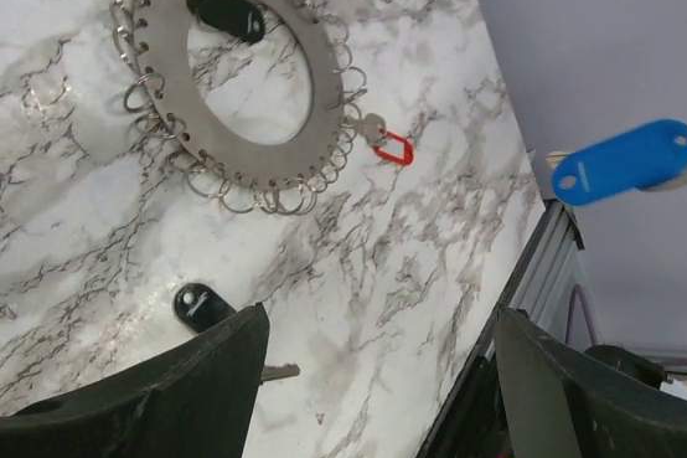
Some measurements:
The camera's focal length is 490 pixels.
Say someone nudges the black tag at pixel [221, 9] straight toward the middle of the picture. Would it slide right or left? -> right
Suppose the black tag at pixel [221, 9] and the blue key at pixel [649, 155] trade spots. Would the black tag at pixel [221, 9] then be the one farther left in the image? -> no
If the black tag at pixel [221, 9] were moved to exactly where the blue key at pixel [649, 155] is, would it look bigger in the photo? -> yes
If a scanner read this picture from top to bottom, which of the blue key at pixel [649, 155] or the black tag at pixel [221, 9] would get scanned first? -> the black tag
